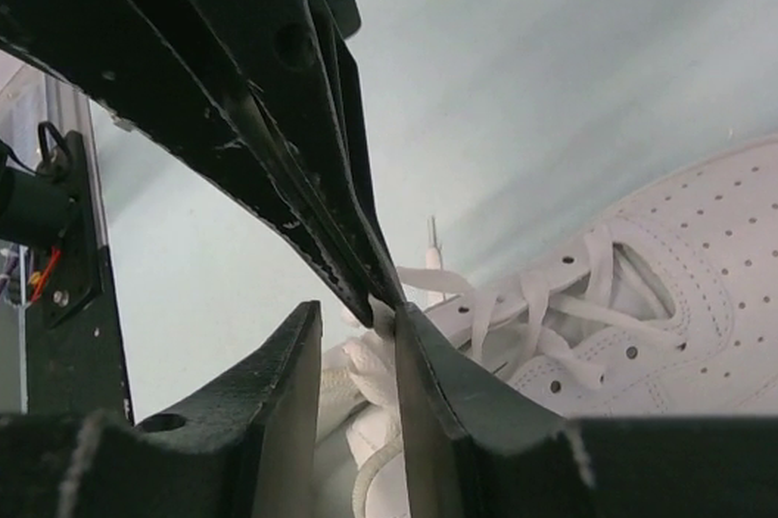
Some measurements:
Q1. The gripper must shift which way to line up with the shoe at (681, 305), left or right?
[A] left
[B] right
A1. B

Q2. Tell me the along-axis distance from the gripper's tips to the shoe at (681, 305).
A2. 13 mm

